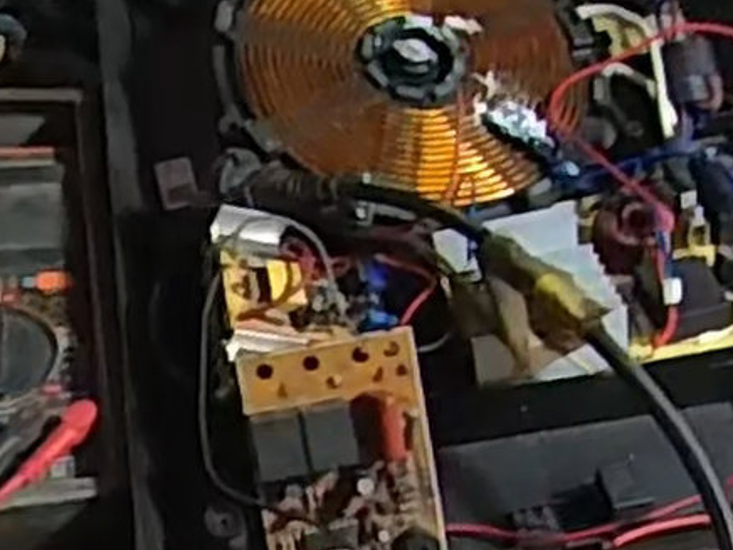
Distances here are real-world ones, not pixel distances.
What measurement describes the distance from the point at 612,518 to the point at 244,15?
10.03 inches

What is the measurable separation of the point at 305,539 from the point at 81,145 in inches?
8.20

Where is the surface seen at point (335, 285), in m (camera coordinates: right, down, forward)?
(-0.011, 0.004, 0.451)

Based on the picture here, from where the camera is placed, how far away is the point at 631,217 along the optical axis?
1.558 feet

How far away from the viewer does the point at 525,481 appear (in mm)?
448

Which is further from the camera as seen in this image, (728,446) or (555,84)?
(555,84)

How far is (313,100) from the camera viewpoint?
0.511 meters

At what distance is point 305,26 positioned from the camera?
0.531m

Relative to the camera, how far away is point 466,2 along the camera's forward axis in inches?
21.76

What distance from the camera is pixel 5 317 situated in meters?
0.484

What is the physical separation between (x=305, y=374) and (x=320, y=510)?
45 millimetres

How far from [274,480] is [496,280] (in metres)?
0.096

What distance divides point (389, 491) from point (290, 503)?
33 mm

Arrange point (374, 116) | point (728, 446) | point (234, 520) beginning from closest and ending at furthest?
point (234, 520)
point (728, 446)
point (374, 116)

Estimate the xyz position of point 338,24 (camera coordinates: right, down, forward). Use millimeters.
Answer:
(-12, -106, 533)

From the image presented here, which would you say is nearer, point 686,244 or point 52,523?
point 52,523

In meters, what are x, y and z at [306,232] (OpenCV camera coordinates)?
(-0.021, -0.015, 0.454)

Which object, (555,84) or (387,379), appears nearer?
(387,379)

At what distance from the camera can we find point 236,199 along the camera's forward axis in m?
0.453

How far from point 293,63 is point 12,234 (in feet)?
0.438

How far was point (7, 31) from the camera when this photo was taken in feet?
1.964

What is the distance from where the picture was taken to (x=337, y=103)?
1.682ft

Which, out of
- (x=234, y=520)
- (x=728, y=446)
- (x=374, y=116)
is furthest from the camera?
(x=374, y=116)
